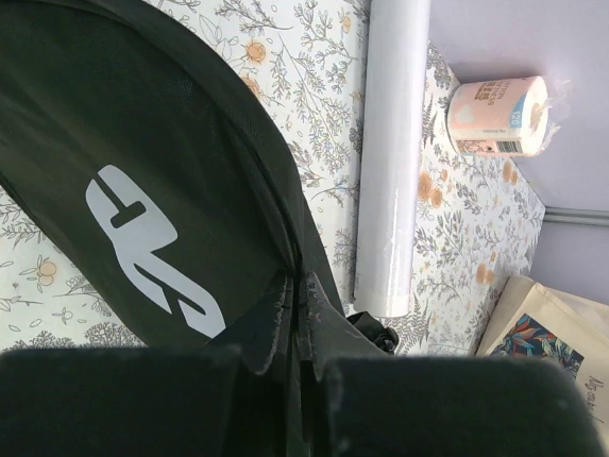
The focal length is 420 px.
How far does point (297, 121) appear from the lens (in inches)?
16.43

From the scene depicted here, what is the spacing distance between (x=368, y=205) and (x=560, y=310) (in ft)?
1.644

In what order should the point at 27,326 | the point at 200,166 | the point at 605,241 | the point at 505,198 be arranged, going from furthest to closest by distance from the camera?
1. the point at 605,241
2. the point at 505,198
3. the point at 27,326
4. the point at 200,166

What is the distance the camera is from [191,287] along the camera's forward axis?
196 mm

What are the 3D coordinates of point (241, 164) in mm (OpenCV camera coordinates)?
(-23, -24, 153)

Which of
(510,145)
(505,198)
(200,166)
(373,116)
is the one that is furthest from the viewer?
(505,198)

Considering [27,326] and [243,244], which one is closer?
[243,244]

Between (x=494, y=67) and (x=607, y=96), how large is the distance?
6.06 inches

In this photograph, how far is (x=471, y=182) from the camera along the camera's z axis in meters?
0.690

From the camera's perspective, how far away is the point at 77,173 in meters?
0.204

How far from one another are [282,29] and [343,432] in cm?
41.5

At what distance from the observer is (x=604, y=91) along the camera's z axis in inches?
22.03

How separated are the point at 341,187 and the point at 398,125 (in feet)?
0.297

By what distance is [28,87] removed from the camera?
189 millimetres

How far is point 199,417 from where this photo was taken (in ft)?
0.102

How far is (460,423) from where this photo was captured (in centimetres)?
3.1

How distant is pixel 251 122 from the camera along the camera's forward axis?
15.0 centimetres

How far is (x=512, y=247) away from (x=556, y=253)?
21.2cm

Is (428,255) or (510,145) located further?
(428,255)

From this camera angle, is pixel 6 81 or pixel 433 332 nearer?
pixel 6 81

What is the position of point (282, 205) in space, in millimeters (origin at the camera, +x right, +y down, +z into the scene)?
(-8, -8, 149)

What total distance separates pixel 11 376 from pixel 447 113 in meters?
0.651

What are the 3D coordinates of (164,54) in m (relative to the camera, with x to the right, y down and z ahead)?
(-0.052, -0.065, 0.152)
